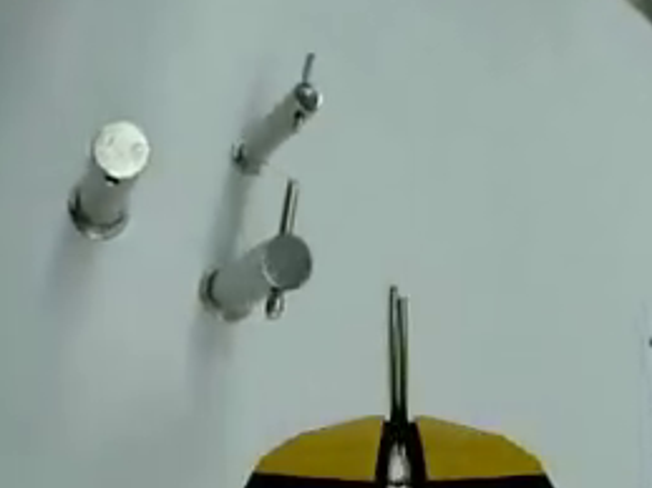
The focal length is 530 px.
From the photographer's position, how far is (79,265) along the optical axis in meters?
0.20

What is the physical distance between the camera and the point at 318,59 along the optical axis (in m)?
0.29

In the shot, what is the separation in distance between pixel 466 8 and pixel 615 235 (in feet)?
0.74

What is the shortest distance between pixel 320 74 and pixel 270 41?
1.35 inches

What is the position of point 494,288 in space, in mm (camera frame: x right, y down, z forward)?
(102, 28, 314)

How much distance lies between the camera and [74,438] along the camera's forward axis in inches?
7.24

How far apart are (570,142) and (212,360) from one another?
33.6 cm

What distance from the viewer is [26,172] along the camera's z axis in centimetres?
19.9

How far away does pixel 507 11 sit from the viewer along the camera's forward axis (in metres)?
0.41

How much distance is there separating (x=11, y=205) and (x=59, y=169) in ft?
0.09

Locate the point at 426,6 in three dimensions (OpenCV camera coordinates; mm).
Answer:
(72, -173, 356)

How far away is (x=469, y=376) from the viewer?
287 millimetres

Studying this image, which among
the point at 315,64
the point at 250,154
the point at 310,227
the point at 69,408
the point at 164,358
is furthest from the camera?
the point at 315,64

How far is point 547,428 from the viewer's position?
0.31m

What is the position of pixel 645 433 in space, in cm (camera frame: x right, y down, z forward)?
(25.5, 16.4, 36.2)

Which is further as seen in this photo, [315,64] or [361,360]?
[315,64]

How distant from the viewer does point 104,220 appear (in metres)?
0.20

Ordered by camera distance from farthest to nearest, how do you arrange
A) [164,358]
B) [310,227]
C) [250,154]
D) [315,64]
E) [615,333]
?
[615,333], [315,64], [310,227], [250,154], [164,358]

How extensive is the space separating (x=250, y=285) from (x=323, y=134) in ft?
0.39

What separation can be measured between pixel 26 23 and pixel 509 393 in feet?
1.08

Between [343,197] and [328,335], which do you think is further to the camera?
[343,197]

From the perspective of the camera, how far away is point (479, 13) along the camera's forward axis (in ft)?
1.28
